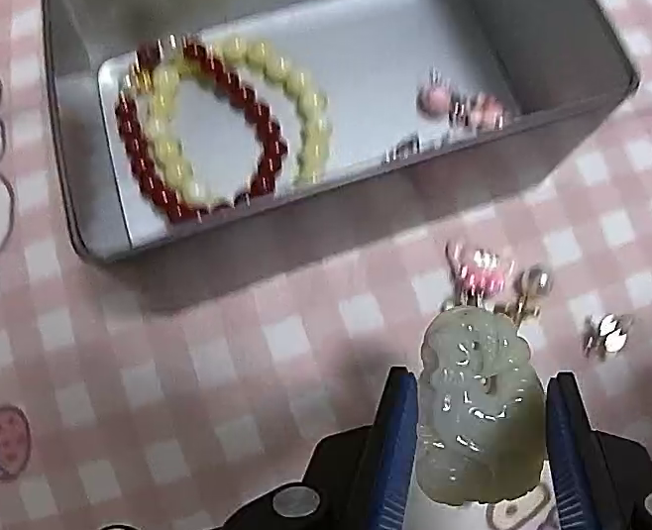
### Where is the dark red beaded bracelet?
It is in the grey box, next to a pale yellow-green beaded bracelet.

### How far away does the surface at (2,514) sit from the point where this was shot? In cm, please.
~16.8 centimeters.

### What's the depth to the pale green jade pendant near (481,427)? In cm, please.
~12.1 centimeters.

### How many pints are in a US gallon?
There are 8 pints in a US gallon.

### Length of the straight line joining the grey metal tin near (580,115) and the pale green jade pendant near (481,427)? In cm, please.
~8.0 centimeters.

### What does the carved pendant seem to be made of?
It seems to be made of pale green stone, like jade.

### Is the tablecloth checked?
Yes, it is.

